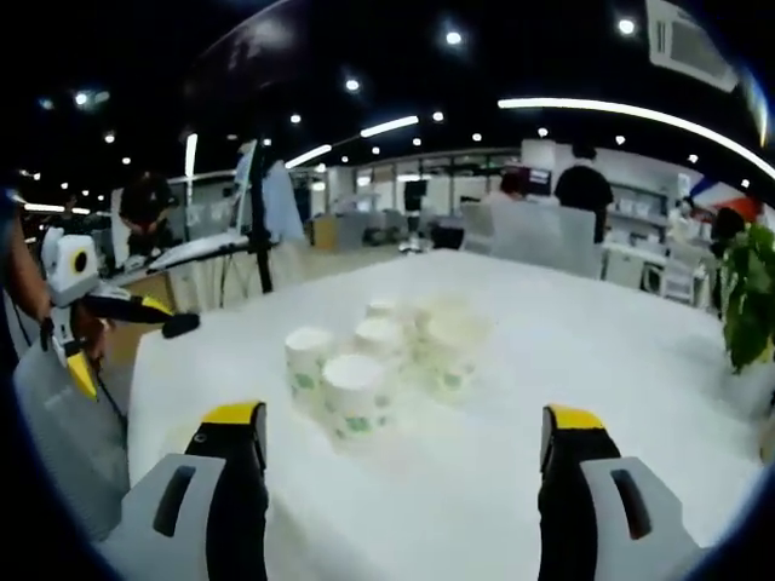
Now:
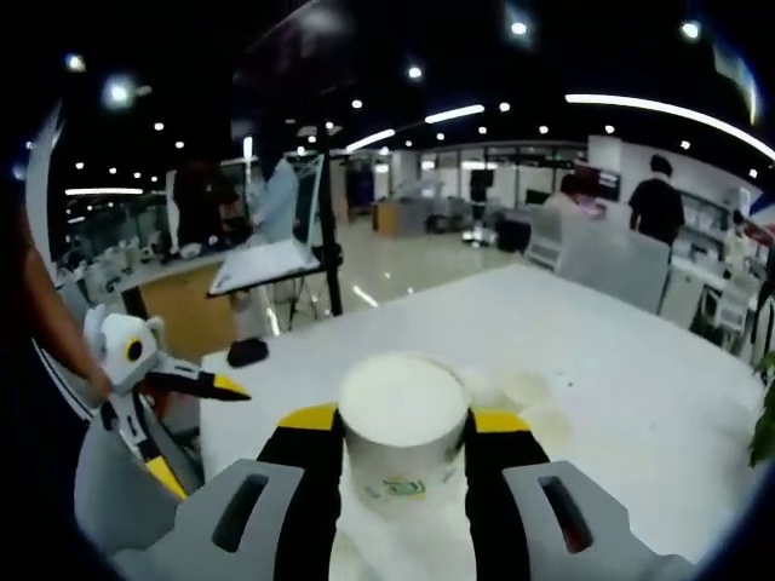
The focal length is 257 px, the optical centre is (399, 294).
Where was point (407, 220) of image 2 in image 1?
[343, 233]
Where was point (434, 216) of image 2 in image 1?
[370, 229]
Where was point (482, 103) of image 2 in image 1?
[416, 114]
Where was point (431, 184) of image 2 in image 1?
[367, 197]
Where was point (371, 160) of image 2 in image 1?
[308, 178]
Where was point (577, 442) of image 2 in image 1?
[514, 368]
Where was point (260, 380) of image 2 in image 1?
[190, 344]
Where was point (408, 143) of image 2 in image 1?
[344, 159]
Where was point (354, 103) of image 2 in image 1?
[292, 118]
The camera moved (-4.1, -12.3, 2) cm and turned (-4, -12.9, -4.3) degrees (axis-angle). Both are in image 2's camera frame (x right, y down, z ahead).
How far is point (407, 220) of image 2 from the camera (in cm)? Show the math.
In image 1: (343, 233)
Lens distortion: small
Corrected for the turn = (343, 233) rotated by (4, 12.9, 4.3) degrees = (407, 213)
Shift in y = 213 - 220 = -7 px, too small to triangulate
Depth by eye ≈ 499.3 cm
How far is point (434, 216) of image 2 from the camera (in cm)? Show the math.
In image 1: (370, 229)
Lens distortion: small
Corrected for the turn = (370, 229) rotated by (4, 12.9, 4.3) degrees = (434, 209)
Shift in y = 209 - 216 = -7 px, too small to triangulate
Depth by eye ≈ 501.1 cm
